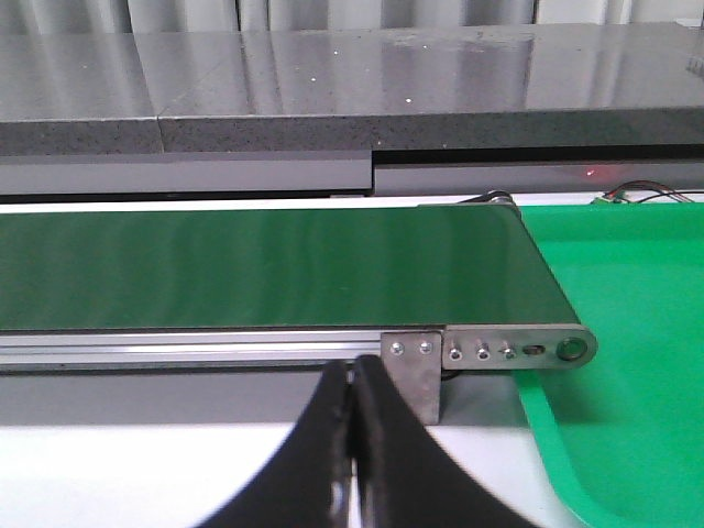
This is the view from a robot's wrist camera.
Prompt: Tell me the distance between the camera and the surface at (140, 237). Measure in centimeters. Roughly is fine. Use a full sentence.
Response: Measured from the camera, the surface at (140, 237) is 39 centimeters away.

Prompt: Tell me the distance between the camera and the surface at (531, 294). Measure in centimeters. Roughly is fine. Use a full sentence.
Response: Measured from the camera, the surface at (531, 294) is 32 centimeters away.

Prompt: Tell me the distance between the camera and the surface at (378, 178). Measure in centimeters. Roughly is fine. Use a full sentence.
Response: Measured from the camera, the surface at (378, 178) is 61 centimeters away.

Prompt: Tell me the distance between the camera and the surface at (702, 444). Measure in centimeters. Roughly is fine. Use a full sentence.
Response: Measured from the camera, the surface at (702, 444) is 30 centimeters away.

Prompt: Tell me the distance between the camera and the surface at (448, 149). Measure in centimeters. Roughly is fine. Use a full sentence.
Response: Measured from the camera, the surface at (448, 149) is 57 centimeters away.

